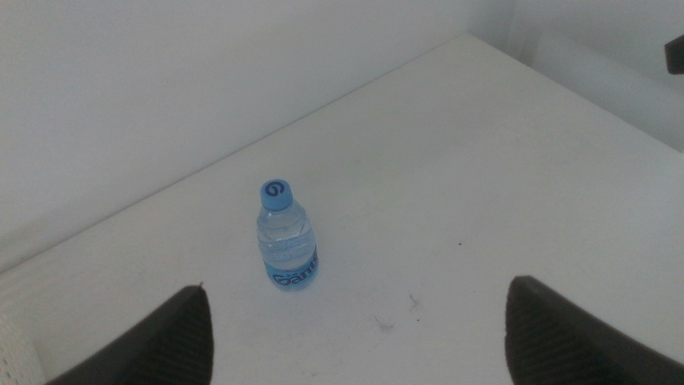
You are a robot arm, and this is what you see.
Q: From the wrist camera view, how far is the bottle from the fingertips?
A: About 39.9 centimeters.
